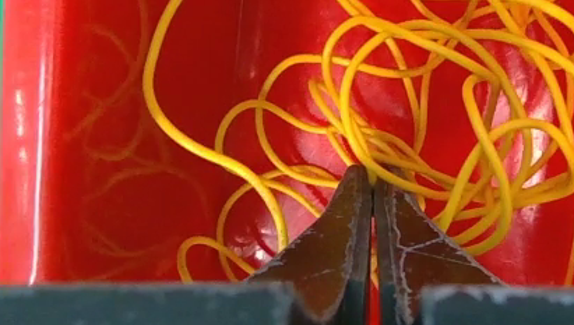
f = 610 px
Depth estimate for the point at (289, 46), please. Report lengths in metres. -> around 0.163 meters
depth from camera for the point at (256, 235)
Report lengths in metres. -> around 0.178 meters
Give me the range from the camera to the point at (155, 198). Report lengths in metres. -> around 0.142 meters
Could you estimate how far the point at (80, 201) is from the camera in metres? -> around 0.117 meters
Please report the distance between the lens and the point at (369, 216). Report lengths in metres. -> around 0.109 meters
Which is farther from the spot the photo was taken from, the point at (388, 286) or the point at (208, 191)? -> the point at (208, 191)
